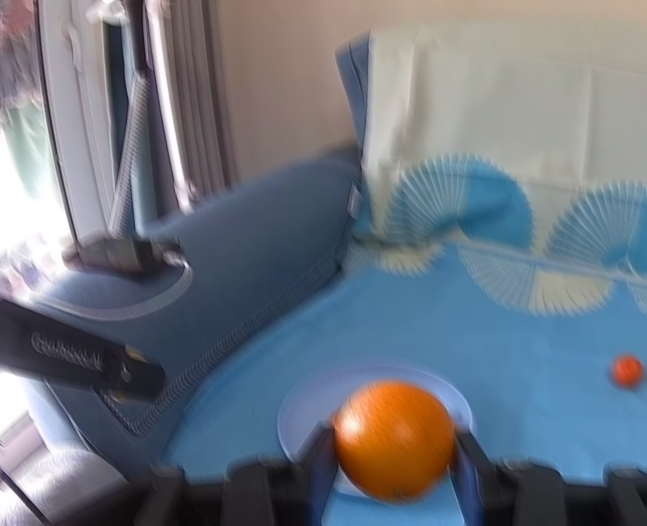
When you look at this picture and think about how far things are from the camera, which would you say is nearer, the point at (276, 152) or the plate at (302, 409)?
The plate at (302, 409) is closer to the camera.

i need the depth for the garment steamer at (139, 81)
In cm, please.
It's roughly 89.3 cm from the lens.

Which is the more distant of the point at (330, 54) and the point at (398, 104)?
Probably the point at (330, 54).

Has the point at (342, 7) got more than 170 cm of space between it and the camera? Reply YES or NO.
NO

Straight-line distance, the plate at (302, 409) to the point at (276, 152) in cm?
Roughly 85.7 cm in a straight line.

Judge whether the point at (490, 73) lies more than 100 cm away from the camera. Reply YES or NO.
NO

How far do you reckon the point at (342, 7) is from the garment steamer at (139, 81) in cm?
Looks like 45.6 cm.

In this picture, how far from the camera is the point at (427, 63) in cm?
Estimated at 79.6 cm.

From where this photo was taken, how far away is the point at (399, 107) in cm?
I'd say 82.8 cm.

